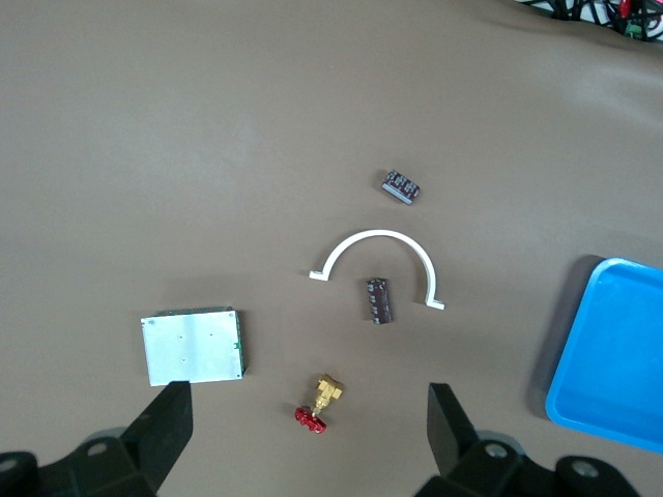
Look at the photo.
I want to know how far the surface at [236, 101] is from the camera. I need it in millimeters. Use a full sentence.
The surface at [236, 101] sits 561 millimeters from the camera.
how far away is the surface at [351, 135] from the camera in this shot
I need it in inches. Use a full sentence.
The estimated depth of the surface at [351, 135] from the camera is 23 inches.
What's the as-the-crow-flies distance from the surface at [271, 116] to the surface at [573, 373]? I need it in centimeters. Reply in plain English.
Straight-line distance, the surface at [271, 116] to the surface at [573, 373]: 60 centimeters.
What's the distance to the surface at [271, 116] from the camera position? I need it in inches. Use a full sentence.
The camera is separated from the surface at [271, 116] by 22 inches.
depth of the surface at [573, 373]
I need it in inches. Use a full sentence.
The surface at [573, 373] has a depth from the camera of 24 inches.
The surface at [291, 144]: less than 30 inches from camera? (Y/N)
Y
